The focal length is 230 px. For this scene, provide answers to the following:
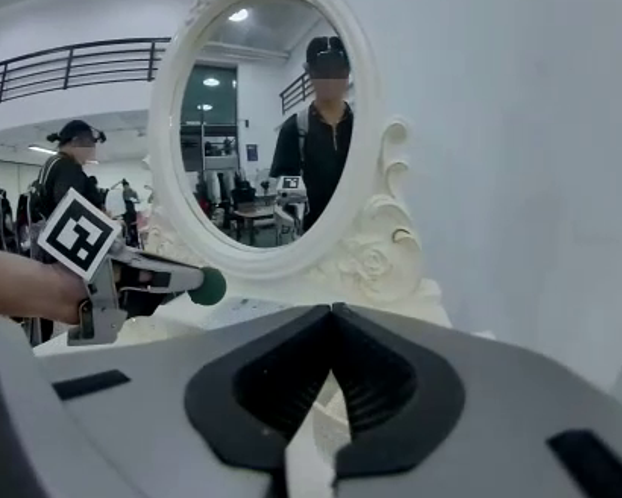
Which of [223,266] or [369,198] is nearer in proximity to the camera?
[369,198]

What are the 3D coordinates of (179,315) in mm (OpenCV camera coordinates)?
(-262, 141, 443)

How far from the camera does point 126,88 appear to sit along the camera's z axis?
2.542 metres

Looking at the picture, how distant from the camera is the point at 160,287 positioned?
251 millimetres

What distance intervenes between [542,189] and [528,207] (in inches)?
1.93

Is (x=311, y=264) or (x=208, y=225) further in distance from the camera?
(x=208, y=225)

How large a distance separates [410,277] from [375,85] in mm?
324

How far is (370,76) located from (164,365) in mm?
401

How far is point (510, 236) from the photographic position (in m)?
0.414

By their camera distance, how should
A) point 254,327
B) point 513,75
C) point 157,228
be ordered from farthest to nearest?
point 157,228
point 513,75
point 254,327

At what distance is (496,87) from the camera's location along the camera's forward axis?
328mm

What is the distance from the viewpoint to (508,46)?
0.870 feet

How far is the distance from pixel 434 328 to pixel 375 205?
0.296m

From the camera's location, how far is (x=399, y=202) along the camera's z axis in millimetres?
345

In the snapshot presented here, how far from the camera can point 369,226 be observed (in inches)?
14.84

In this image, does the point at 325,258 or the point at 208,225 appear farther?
the point at 208,225

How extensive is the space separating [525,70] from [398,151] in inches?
14.81

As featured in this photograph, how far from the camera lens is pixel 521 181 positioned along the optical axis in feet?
1.191

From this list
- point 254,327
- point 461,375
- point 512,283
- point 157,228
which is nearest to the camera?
point 461,375

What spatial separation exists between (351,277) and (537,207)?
1.379ft

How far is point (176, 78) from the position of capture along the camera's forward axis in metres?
0.427

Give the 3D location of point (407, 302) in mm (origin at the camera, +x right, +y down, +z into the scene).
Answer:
(169, 101, 396)

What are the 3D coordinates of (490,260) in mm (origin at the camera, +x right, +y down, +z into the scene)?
(424, 47, 465)
